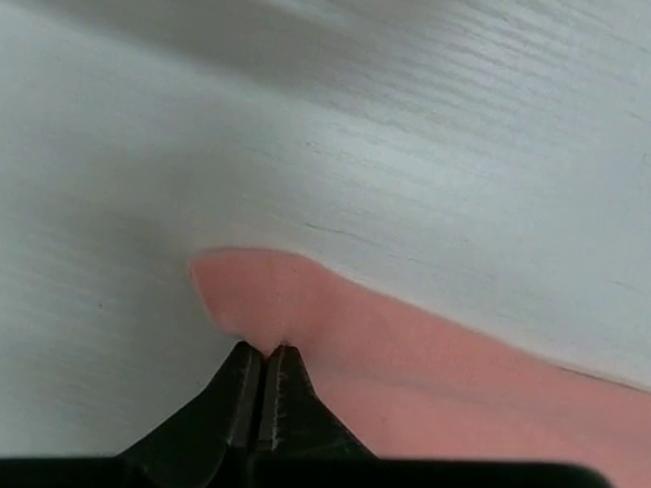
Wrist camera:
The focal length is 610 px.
From where this photo was taken, how far away is the point at (354, 207)? Use millimetres.
142 mm.
Depth of the point at (480, 381) from the viewer? Use millimetres.
158 mm.
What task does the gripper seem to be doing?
Grasping a cloth, perhaps to fold or move it.
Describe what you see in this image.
A black two-fingered gripper reaches in from the bottom, with its tips at the edge of a piece of salmon-pink fabric. The fabric lies on a pale surface with a faint wood-grain texture and stretches off toward the lower right. Soft shadows fall across the surface.
What's the range from the camera to the spot at (456, 393)? Use millimetres.
158 mm.
What's the range from the camera to the point at (196, 474)? Use millimetres.
68 mm.
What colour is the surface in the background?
The surface is a pale greyish white.
